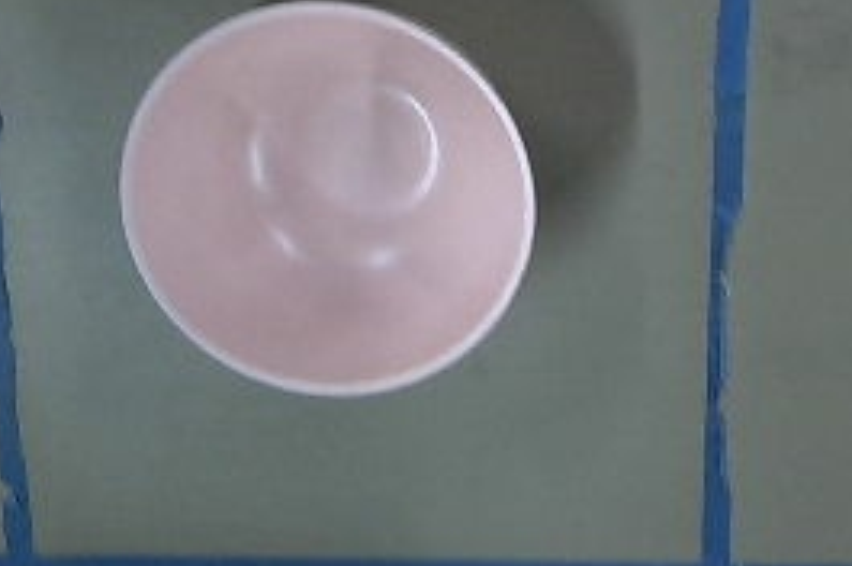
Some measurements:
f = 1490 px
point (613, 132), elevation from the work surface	0.0 cm.
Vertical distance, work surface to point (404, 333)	3.4 cm.
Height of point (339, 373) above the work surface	4.6 cm.
